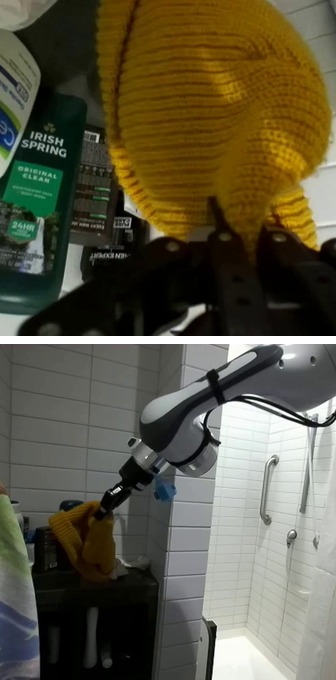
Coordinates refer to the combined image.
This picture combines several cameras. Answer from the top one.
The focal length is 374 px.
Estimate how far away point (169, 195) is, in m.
0.164
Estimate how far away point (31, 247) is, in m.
0.309
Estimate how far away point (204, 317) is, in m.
0.094
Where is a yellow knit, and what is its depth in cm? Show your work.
Position in the image: (205, 107)
Opposite edges: (105, 128), (331, 128)
Size in the image = 331 - 105 = 226 px
Actual size ≈ 9.7 cm
Depth = focal length * actual size / size in the image = 374 * 9.7 / 226 = 16.1 cm
